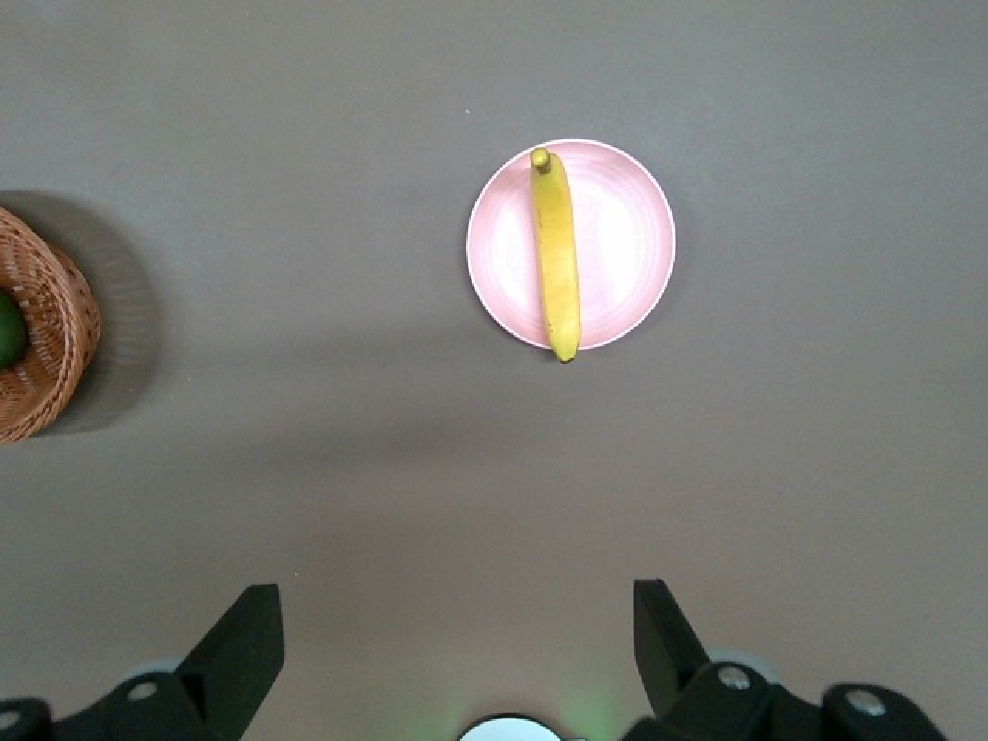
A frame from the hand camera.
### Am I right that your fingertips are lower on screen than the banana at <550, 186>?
Yes.

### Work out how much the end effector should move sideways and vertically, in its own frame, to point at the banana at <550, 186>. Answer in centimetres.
You'd move 5.9 cm to the right and 17.8 cm up.

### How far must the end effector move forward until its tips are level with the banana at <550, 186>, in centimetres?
36.7 cm forward.

